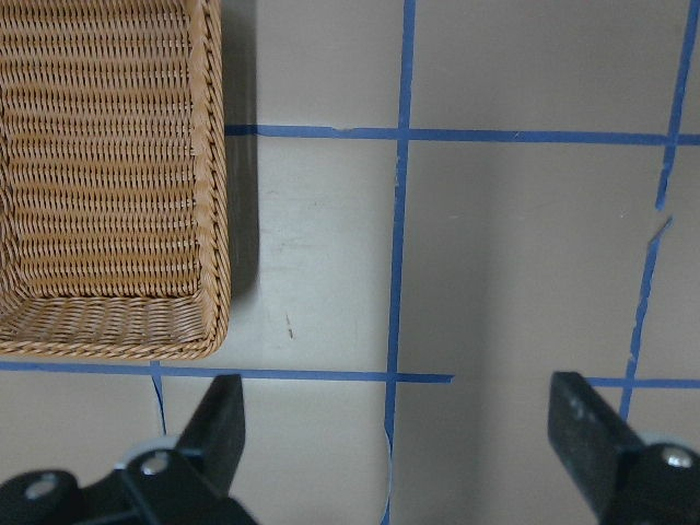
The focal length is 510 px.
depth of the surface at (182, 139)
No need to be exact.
18 in

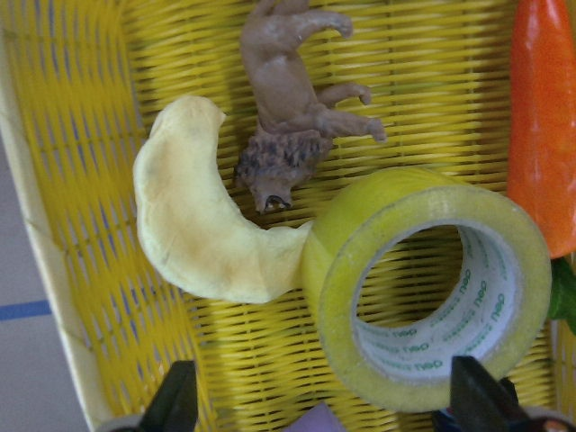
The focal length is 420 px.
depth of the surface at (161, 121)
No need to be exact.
8 in

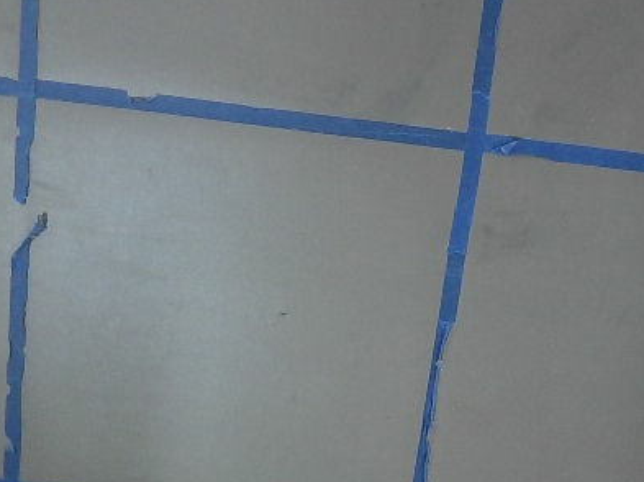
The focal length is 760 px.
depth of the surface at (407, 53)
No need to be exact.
16 in

